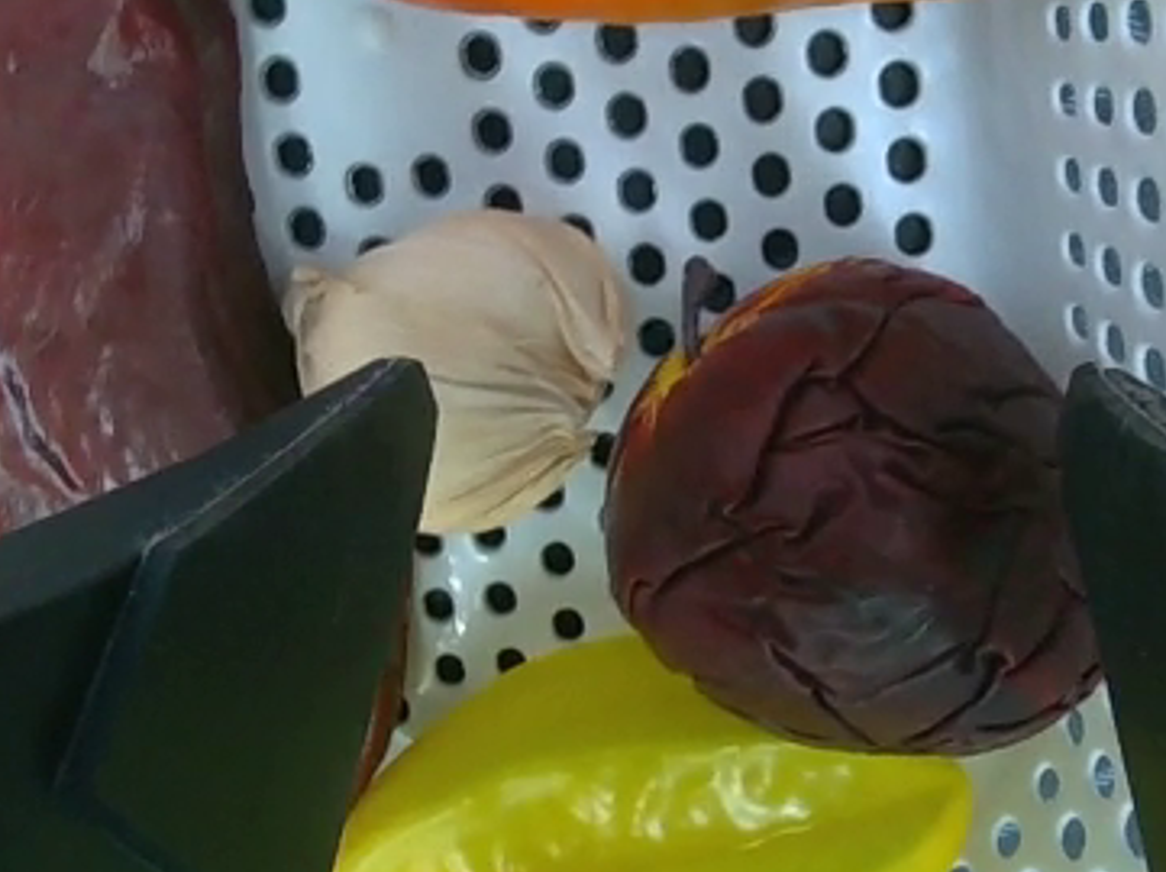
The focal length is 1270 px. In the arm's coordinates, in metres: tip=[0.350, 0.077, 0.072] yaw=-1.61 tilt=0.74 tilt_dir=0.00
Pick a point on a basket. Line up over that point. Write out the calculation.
Basket: at (1012, 156)
Going straight down, the gripper lands at: (741, 400)
Gap right in the picture ≈ 0.039 m
Gap up in the picture ≈ 0.027 m
Picture right, in the arm's axes = (cos(yaw), sin(yaw)) = (cos(-1.61), sin(-1.61)) = (-0.039, -0.999)
Picture up, in the arm's axes = (-sin(yaw), cos(yaw)) = (0.999, -0.039)
Move = gap right * picture right + gap up * picture up = 0.039 * (-0.039, -0.999) + 0.027 * (0.999, -0.039) = (0.025, -0.040) m
Goal = tip + move = (0.350, 0.077) + (0.025, -0.040) = (0.375, 0.037) m
Length of the move = sqrt(0.025^2 + (-0.040)^2) = 0.047 m
Lined up already (within 0.02 m)? 0.047 >= 0.02, so no
